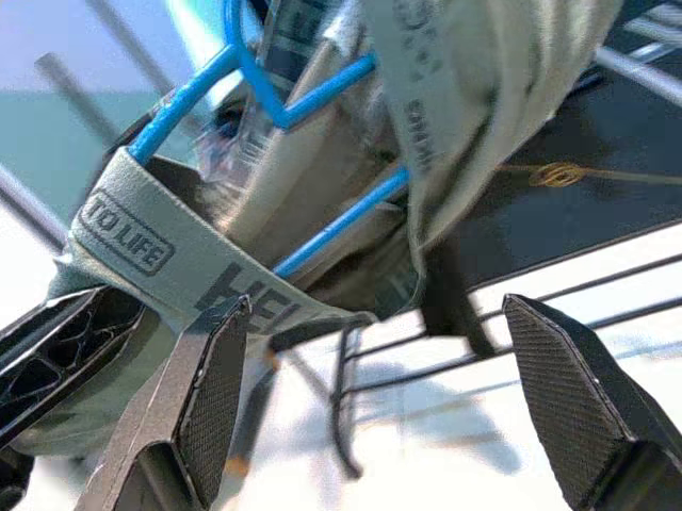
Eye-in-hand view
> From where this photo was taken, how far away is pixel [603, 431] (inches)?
approximately 2.8 inches
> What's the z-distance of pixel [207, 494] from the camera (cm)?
approximately 8.0 centimetres
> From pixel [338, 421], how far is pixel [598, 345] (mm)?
approximately 865 millimetres
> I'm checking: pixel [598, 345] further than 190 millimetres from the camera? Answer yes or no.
no
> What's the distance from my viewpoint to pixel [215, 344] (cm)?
approximately 8.7 centimetres
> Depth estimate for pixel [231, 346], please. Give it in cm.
approximately 9.6 centimetres
